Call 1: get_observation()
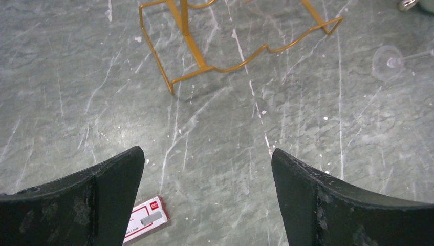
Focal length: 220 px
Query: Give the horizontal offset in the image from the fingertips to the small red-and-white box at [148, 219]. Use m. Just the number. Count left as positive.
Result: 0.085
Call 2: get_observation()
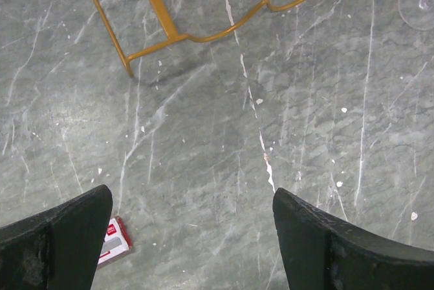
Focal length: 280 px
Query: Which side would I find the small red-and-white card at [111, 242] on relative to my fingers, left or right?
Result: left
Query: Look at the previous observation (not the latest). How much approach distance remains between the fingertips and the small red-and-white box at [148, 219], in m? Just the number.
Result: 0.006
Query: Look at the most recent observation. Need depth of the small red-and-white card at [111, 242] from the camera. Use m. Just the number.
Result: 0.289
